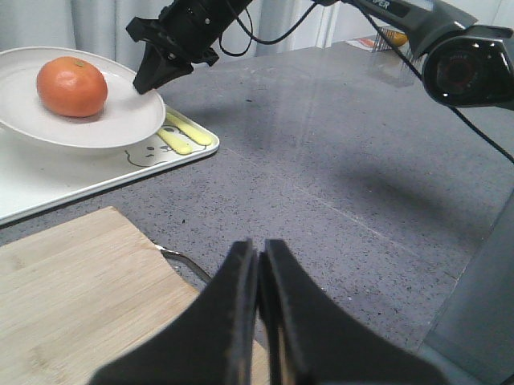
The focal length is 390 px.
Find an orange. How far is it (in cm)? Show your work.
Position in the image: (72, 86)
Edges: (71, 57), (71, 116)
Apparent span = 116 - 57 = 59 px
Actual span: about 6.6 cm
Depth = focal length * actual span / apparent span = 390 * 6.6 / 59 = 43.6 cm
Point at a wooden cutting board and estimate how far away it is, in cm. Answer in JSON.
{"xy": [90, 289], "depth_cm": 31.1}
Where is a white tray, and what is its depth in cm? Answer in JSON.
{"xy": [42, 178], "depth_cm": 44.1}
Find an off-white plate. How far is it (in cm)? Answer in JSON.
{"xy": [131, 116], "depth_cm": 50.4}
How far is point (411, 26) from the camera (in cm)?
38.1
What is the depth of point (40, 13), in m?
0.596
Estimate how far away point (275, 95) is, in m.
0.787
